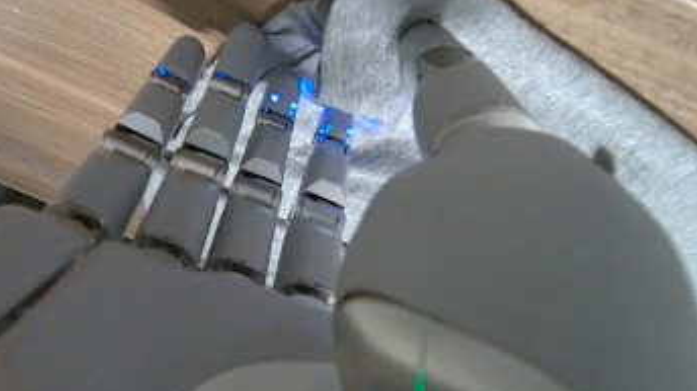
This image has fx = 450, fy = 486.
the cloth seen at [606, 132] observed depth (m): 0.153
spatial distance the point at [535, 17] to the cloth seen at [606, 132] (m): 0.043
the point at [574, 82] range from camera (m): 0.142
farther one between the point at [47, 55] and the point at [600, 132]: point at [47, 55]
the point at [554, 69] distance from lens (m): 0.138
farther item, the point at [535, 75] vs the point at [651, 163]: point at [651, 163]
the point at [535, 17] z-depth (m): 0.134
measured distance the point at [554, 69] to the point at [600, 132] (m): 0.028
